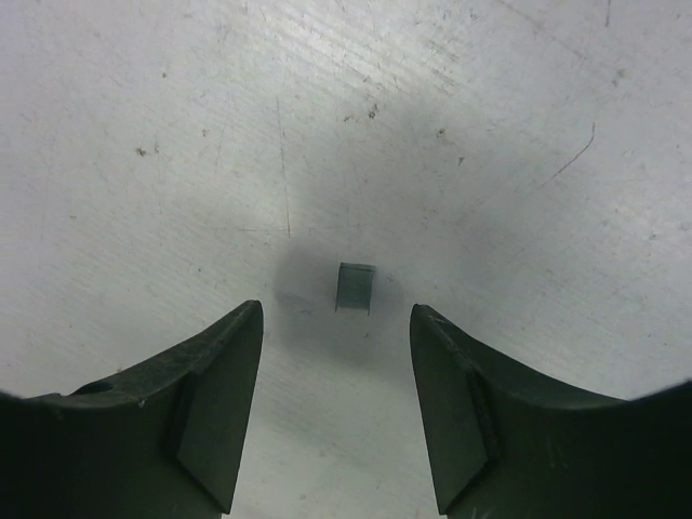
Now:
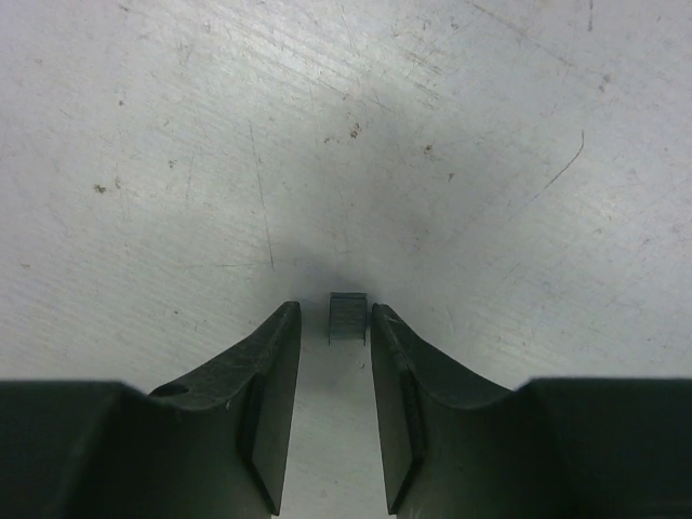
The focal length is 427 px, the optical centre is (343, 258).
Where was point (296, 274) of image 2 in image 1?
[310, 242]
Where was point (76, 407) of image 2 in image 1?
on the gripper
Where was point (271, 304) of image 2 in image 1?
[286, 269]
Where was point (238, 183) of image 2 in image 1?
[263, 154]
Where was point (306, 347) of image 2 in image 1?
[315, 313]
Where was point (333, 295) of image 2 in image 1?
[342, 265]
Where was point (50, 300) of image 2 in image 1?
[91, 249]
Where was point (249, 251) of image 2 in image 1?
[268, 218]
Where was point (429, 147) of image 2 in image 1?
[442, 131]
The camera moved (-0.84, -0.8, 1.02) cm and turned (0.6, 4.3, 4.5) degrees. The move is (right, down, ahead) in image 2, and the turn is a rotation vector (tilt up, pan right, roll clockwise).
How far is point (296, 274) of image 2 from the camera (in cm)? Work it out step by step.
Same point in image 1: (310, 242)
Lens distortion: small
Corrected for the turn = (310, 242) rotated by (-0.6, -4.3, -4.5) degrees = (277, 250)
Shift in y = 250 - 274 = -24 px
Pixels from centre = 250 - 258 = -8 px
Depth = (focal length × move down - pixels from centre × move ahead) / shift = (427 × (-0.8) - (-8) × 1.02) / (-24) = (-341.6 - (-8.16)) / (-24) = -333.44 / (-24) = 13.9 cm
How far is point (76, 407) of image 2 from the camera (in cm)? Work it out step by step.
Same point in image 1: it moves with the camera, so can't triangulate
Depth by eye ≈ 3.2 cm
